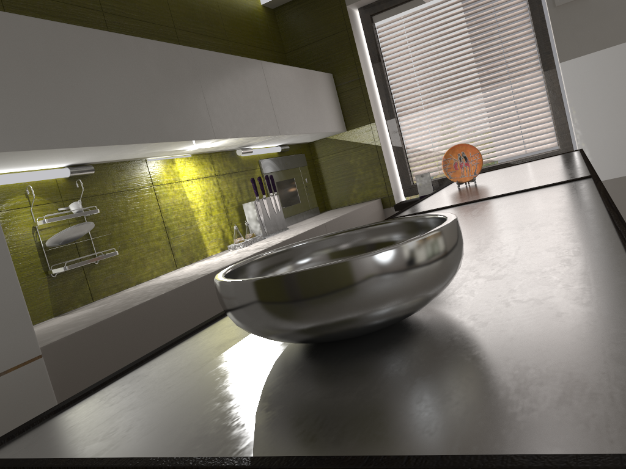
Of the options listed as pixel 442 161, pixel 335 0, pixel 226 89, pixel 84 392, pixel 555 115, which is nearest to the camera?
pixel 84 392

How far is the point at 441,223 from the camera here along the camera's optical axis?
0.70m

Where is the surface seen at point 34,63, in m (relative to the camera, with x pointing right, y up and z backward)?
(-0.88, 0.54, -1.72)

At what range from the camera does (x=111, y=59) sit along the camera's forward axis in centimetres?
202

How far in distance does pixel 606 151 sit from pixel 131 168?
273 centimetres

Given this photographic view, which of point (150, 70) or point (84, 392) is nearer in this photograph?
point (84, 392)

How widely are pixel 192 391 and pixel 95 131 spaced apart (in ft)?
5.02

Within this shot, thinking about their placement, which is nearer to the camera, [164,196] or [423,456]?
[423,456]

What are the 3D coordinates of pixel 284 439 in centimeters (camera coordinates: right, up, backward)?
(-2, -16, -42)

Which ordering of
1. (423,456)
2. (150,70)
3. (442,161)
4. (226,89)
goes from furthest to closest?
(226,89), (442,161), (150,70), (423,456)

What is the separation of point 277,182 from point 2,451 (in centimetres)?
312

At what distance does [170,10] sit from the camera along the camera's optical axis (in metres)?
2.96

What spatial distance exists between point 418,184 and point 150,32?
2.07 meters

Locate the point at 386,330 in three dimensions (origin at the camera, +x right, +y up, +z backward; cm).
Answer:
(8, -11, -63)

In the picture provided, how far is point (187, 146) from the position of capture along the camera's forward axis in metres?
2.52

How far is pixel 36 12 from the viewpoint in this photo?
2170 mm

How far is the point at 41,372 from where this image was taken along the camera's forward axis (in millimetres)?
1397

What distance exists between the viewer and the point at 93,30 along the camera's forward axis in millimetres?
1969

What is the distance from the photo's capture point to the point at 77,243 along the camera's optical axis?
2134mm

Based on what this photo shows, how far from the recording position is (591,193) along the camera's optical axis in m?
1.25

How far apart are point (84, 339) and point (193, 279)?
55 cm

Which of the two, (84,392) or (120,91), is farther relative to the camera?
(120,91)

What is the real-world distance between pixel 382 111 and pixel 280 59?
859 millimetres
